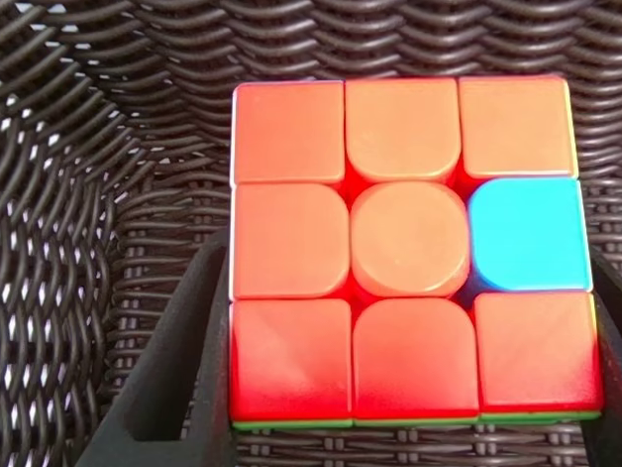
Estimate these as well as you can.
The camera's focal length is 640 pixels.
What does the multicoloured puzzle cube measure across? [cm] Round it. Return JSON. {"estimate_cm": 6}
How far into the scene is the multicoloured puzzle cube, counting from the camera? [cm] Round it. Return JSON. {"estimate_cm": 10}
